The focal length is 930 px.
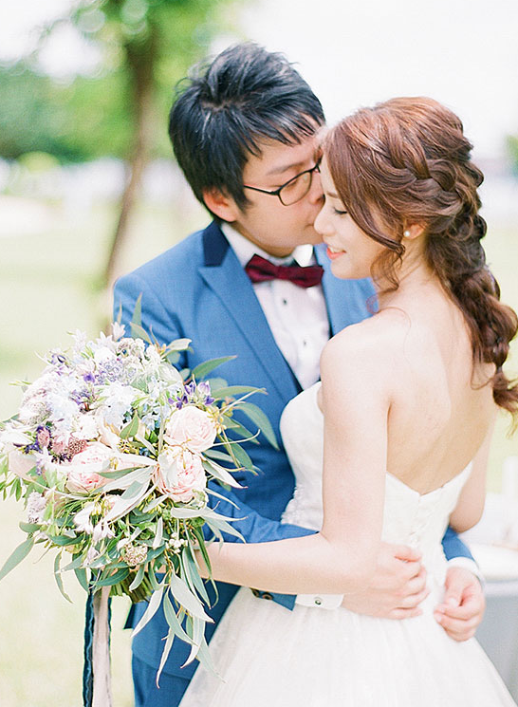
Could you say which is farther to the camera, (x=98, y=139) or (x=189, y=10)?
(x=98, y=139)

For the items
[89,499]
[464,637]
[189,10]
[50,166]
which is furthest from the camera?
[50,166]

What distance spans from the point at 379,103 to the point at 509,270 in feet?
73.1

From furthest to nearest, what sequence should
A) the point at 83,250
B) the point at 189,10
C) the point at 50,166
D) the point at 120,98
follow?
the point at 50,166 > the point at 83,250 > the point at 120,98 > the point at 189,10

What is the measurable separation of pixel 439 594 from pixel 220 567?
512mm

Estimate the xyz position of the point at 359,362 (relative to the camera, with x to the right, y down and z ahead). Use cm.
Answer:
(16, 2, 151)

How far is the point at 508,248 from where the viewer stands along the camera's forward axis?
29.5 meters

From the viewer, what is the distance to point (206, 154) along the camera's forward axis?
1981 millimetres

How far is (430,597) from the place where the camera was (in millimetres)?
1839

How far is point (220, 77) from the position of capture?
195 centimetres

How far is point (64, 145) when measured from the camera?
132 ft

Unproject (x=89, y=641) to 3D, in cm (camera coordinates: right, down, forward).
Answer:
(-31, 52, 169)

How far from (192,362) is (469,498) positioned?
67 centimetres

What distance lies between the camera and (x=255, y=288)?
83.3 inches

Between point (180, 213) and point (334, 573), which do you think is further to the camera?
point (180, 213)

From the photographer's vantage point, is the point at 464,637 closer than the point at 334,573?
No

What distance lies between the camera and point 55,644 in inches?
170

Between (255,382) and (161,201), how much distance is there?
45.4m

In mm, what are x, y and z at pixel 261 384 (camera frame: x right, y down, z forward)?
(5, 65, 1930)

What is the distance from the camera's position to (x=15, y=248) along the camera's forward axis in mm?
27413

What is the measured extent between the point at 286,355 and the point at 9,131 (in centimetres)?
3615

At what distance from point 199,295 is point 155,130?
1464 centimetres

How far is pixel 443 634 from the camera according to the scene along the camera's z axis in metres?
1.83
